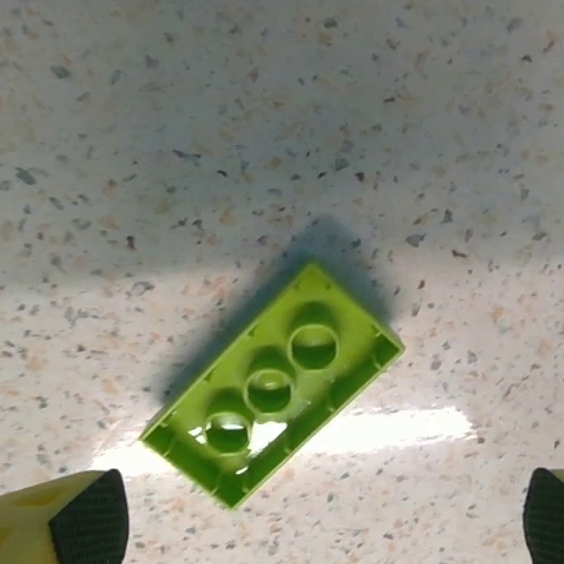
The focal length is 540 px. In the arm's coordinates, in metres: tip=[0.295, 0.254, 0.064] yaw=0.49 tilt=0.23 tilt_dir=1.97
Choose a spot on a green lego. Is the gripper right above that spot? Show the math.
Green lego: at (314, 347)
Where the gripper would land: (321, 387)
Error right in the image ≈ -0.002 m
Error up in the image ≈ 0.011 m
Image right, in the arm's axes = (cos(yaw), sin(yaw)) = (cos(0.49), sin(0.49)) = (0.882, 0.471)
Image up, in the arm's axes = (-sin(yaw), cos(yaw)) = (-0.471, 0.882)
Move = error right * image right + error up * image up = -0.002 * (0.882, 0.471) + 0.011 * (-0.471, 0.882) = (-0.007, 0.009) m
New position = tip + move = (0.295, 0.254) + (-0.007, 0.009) = (0.288, 0.263) m
Length of the move = sqrt((-0.007)^2 + 0.009^2) = 0.011 m
Lined up (within 0.02 m)? 0.011 < 0.02, so yes
